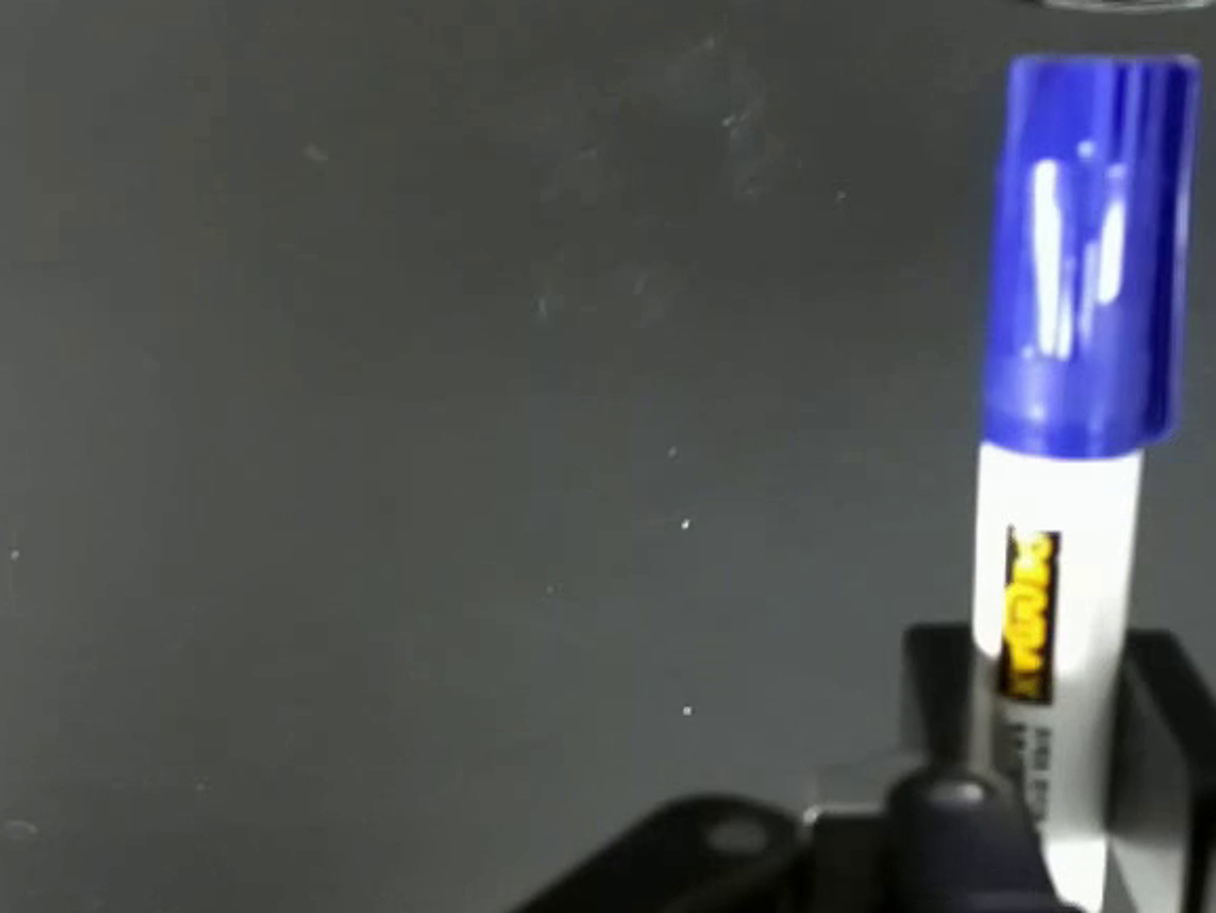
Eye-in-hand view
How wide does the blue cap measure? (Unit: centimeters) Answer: 1.8 cm.
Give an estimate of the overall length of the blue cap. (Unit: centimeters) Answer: 3.7 cm.
